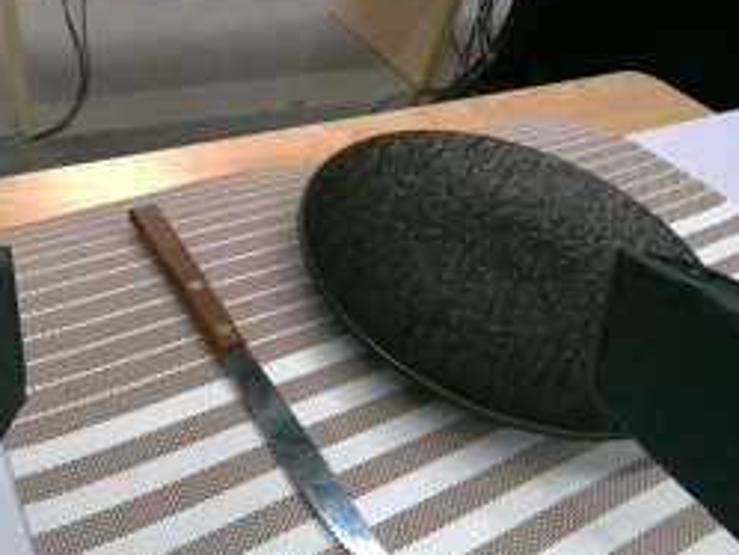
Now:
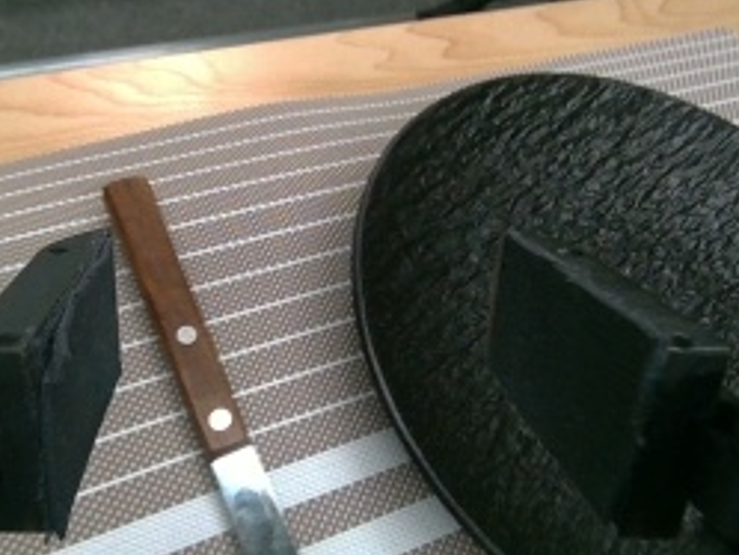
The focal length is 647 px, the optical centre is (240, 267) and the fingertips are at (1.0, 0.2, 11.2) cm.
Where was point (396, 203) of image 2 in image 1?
[323, 204]
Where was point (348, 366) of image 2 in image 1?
[312, 304]
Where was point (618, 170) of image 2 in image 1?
[473, 182]
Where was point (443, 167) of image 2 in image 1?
[353, 185]
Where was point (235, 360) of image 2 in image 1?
[230, 306]
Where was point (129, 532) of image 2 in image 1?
[165, 404]
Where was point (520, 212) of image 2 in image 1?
[410, 209]
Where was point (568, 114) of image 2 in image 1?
[434, 152]
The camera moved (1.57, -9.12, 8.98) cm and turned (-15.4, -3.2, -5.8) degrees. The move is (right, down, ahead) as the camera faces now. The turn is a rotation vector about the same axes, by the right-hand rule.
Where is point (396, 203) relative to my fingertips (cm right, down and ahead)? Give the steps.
In image 1: (323, 204)
Lens distortion: small
Corrected for the turn = (323, 204) rotated by (15.4, 3.2, 5.8) degrees = (382, 30)
Disparity in y = 30 - 203 = -173 px
Pixels from centre = 30 - 267 = -237 px
Depth = (focal length * move down - pixels from centre * move ahead) / disparity = (647 * (-9.12) - (-237) * 8.98) / (-173) = (-5900.64 - (-2128.26)) / (-173) = -3772.38 / (-173) = 21.8 cm
Right of the camera = (x - centre x) * depth / focal length = (396 - 240) * 21.8 / 647 = 5.3 cm
Down from the camera = (y - centre y) * depth / focal length = (203 - 267) * 21.8 / 647 = -2.2 cm
From the fingertips = (right, down, depth) - fingertips = (5.3, -2.2, 21.8) - (1.0, 0.2, 11.2) = (4.3, -2.4, 10.6) cm
Between the fingers? no
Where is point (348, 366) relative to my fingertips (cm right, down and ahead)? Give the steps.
In image 1: (312, 304)
Lens distortion: small
Corrected for the turn = (312, 304) rotated by (15.4, 3.2, 5.8) degrees = (356, 137)
Disparity in y = 137 - 366 = -229 px
Pixels from centre = 137 - 267 = -130 px
Depth = (focal length * move down - pixels from centre * move ahead) / disparity = (647 * (-9.12) - (-130) * 8.98) / (-229) = (-5900.64 - (-1167.4)) / (-229) = -4733.24 / (-229) = 20.7 cm
Right of the camera = (x - centre x) * depth / focal length = (348 - 240) * 20.7 / 647 = 3.5 cm
Down from the camera = (y - centre y) * depth / focal length = (366 - 267) * 20.7 / 647 = 3.2 cm
From the fingertips = (right, down, depth) - fingertips = (3.5, 3.2, 20.7) - (1.0, 0.2, 11.2) = (2.5, 3.0, 9.5) cm
Between the fingers? no
